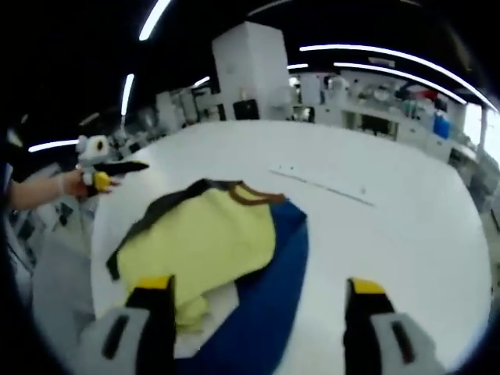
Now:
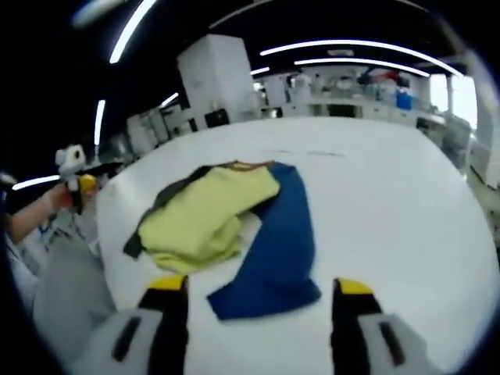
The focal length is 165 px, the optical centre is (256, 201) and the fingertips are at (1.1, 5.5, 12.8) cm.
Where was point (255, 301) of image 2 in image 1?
out of view
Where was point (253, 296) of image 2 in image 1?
out of view
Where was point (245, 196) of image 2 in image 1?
[233, 251]
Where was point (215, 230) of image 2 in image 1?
[183, 302]
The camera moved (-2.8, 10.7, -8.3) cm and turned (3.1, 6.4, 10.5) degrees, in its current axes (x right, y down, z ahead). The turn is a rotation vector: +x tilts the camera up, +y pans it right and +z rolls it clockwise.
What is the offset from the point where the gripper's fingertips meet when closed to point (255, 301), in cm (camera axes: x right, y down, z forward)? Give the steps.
Same point in image 1: out of view, so can't triangulate
Depth ≈ 14.6 cm
Right of the camera ≈ -0.2 cm
Down from the camera ≈ 10.2 cm
Offset = (right, down, depth) − fingertips = (-0.2, 10.2, 14.6) − (1.1, 5.5, 12.8) = (-1.3, 4.7, 1.8) cm
Would the fingertips close on that exact spot? no
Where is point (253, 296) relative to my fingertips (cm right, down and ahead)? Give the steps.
Same point in image 1: out of view, so can't triangulate
Depth ≈ 15.1 cm
Right of the camera ≈ -0.4 cm
Down from the camera ≈ 9.9 cm
Offset = (right, down, depth) − fingertips = (-0.4, 9.9, 15.1) − (1.1, 5.5, 12.8) = (-1.5, 4.4, 2.3) cm
Would the fingertips close on that exact spot? no
